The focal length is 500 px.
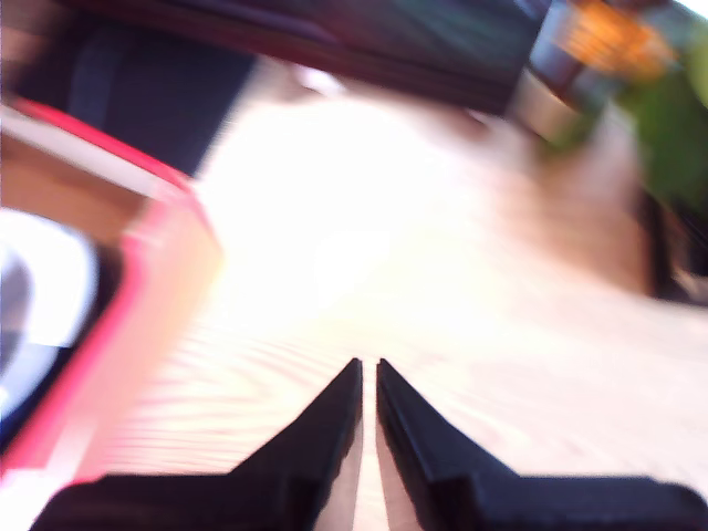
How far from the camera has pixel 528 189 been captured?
0.354 metres

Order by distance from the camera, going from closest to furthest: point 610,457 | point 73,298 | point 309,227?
point 73,298, point 610,457, point 309,227

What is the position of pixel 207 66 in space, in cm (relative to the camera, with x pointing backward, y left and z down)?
(-38.8, 11.7, -15.3)

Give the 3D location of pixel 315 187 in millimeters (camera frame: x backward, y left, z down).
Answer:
(-355, 32, -55)

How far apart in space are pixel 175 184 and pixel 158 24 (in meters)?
0.097

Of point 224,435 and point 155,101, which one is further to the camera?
point 155,101

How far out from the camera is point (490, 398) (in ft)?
0.976

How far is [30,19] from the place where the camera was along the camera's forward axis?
1.319 feet

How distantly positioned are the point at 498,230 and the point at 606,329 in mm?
91

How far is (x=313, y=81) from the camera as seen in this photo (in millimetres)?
379

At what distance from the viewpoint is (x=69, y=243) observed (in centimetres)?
25.3

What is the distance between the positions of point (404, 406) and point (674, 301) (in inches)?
11.19

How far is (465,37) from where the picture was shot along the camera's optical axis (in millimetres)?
214

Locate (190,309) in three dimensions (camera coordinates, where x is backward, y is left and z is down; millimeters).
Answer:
(-304, 102, 26)

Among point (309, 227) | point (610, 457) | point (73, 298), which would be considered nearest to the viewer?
point (73, 298)

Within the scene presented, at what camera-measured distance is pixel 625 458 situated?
0.936 feet

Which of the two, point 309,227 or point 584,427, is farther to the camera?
point 309,227

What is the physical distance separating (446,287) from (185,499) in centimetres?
28.2

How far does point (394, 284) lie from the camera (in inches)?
12.83

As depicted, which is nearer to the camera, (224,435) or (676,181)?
(676,181)

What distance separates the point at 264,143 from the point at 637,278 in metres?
0.271

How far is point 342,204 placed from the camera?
1.148 feet

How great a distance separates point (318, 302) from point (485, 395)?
0.382 feet
